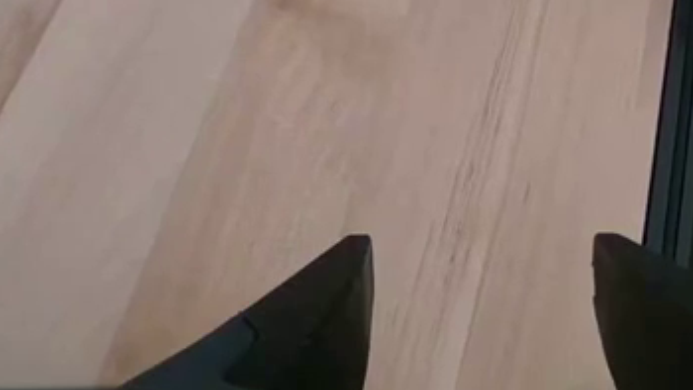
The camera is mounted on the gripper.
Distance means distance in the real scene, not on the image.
Between the spot at x=365, y=258 and the spot at x=179, y=321, how far is it? Answer: 9.1 cm
Between the spot at x=202, y=90 and the spot at x=8, y=60, how far is it? Answer: 4.8 cm
Between the spot at x=341, y=72 and the spot at x=523, y=250, how far is it? Answer: 8.2 cm
In this image, which is closer: the spot at x=226, y=301 or the spot at x=365, y=258? Answer: The spot at x=365, y=258
8 cm — is the spot at x=8, y=60 closer than that to the camera? Write 1 for yes and 0 for no. Answer: 0
Judge whether the spot at x=179, y=321 lies more than 40 cm away from the camera. Write 1 for yes and 0 for no. Answer: 0
If I'm looking through this camera, how far away is the spot at x=523, y=250? Answer: 20.5 cm
Can you tell how far the spot at x=202, y=90 is from the camera? Answer: 18.8 cm
